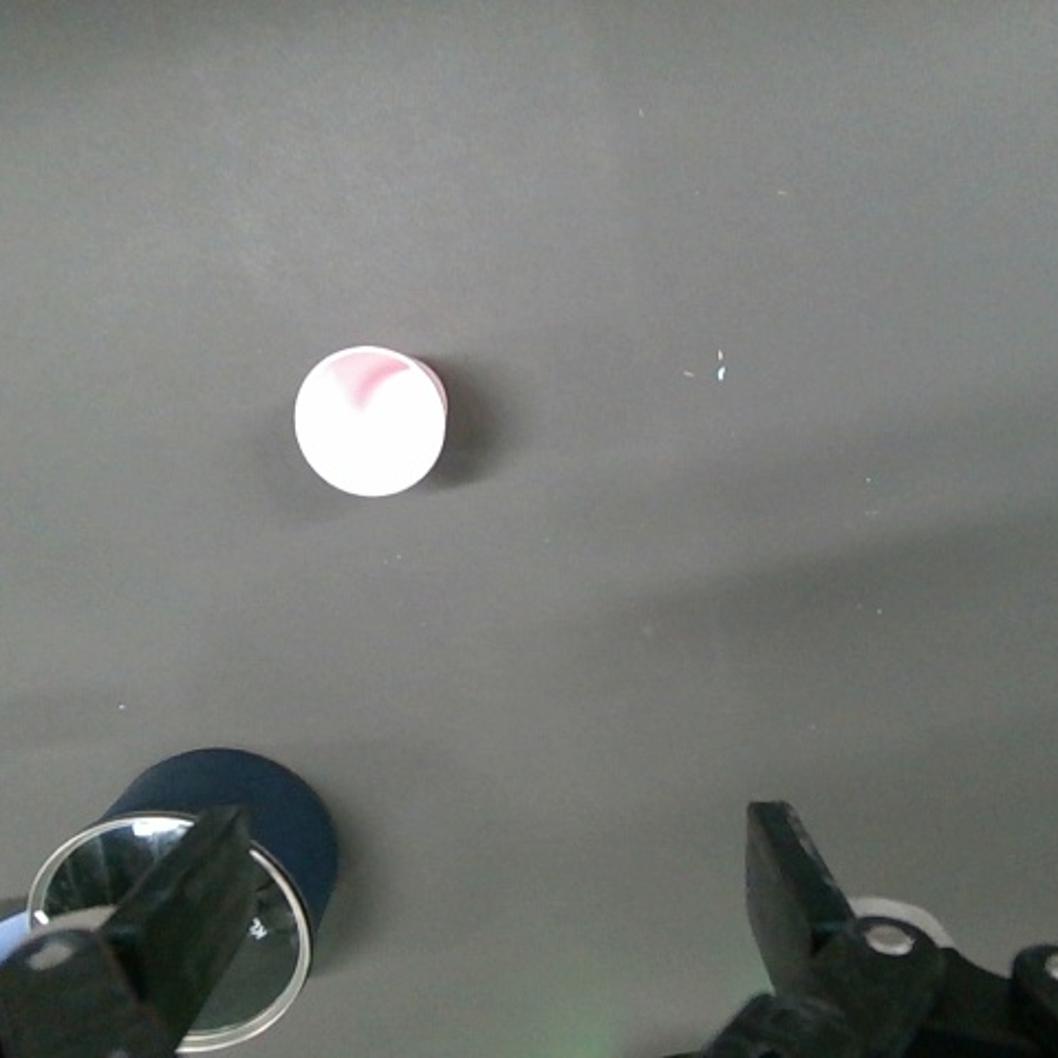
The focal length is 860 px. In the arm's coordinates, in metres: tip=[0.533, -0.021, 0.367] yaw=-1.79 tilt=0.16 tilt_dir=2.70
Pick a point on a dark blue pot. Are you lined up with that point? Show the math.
Dark blue pot: pixel (289, 810)
Spot straight below the gripper: (559, 495)
Gap right in the image ≈ -0.178 m
Gap up in the image ≈ -0.199 m
Image right, in the arm's axes = (cos(yaw), sin(yaw)) = (cos(-1.79), sin(-1.79)) = (-0.217, -0.976)
Image up, in the arm's axes = (-sin(yaw), cos(yaw)) = (0.976, -0.217)
Move = gap right × image right + gap up × image up = -0.178 × (-0.217, -0.976) + (-0.199) × (0.976, -0.217) = (-0.156, 0.217) m
Goal = tip + move = (0.533, -0.021) + (-0.156, 0.217) = (0.377, 0.196) m
Length of the move = √((-0.156)² + 0.217²) = 0.267 m
Lined up (within 0.02 m)? 0.267 ≥ 0.02, so no
